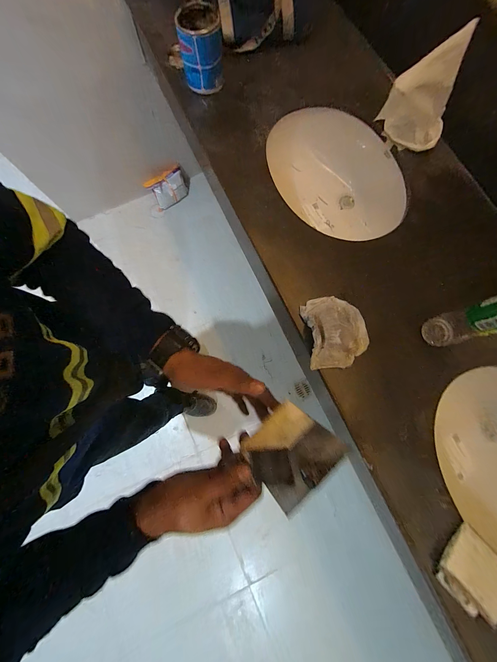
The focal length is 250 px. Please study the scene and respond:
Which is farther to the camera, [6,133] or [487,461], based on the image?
[6,133]

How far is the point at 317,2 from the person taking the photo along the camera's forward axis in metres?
0.65

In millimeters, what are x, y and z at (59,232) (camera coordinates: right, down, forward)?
(-219, -114, 291)

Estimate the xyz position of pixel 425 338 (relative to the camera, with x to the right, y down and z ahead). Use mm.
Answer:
(386, 17, 548)

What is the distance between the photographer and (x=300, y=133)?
741 mm

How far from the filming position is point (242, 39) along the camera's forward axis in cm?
68.5

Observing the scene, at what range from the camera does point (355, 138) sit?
2.398 ft

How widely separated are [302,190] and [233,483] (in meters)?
0.86

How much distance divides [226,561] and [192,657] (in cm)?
39.3

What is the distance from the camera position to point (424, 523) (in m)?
0.47

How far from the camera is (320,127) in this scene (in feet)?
2.39

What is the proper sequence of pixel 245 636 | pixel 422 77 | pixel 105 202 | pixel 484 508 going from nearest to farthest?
1. pixel 422 77
2. pixel 484 508
3. pixel 245 636
4. pixel 105 202

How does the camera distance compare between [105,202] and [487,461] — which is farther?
[105,202]

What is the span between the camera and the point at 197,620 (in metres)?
1.08

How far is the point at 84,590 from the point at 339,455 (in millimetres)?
320

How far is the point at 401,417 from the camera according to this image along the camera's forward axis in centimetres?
55.4

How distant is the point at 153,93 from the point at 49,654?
2.57 meters

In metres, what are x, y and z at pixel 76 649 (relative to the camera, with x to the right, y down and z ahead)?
(-0.764, 1.412, 1.114)

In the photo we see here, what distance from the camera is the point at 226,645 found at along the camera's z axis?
1.09 meters

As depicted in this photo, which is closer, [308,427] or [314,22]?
[308,427]

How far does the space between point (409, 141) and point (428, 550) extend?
0.89m

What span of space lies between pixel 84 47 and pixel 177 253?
845 mm

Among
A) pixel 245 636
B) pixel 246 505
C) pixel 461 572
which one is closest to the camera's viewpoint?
pixel 246 505
